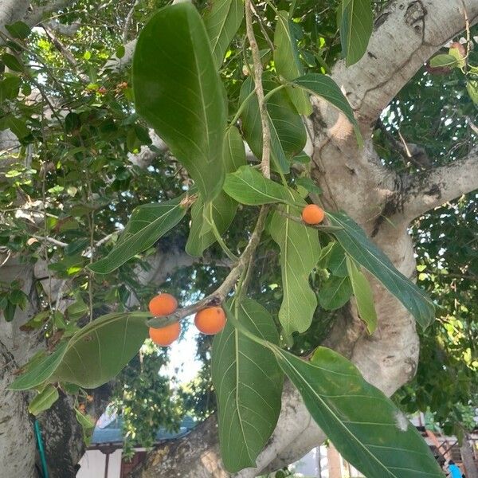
**Which is closest to the camera between the green leaf at column 246, row 385 and the round orange fruit at column 210, row 320?**
the round orange fruit

**Which one is more in the foreground, the thin stem at column 224, row 285 or the surface at column 229, row 209?**
the thin stem at column 224, row 285

**Estimate how far from the lens the surface at column 209, row 92 is. No need to be exact.**
36 centimetres

**What's the depth to the surface at column 195, row 125? No need to be exact.**
37 centimetres

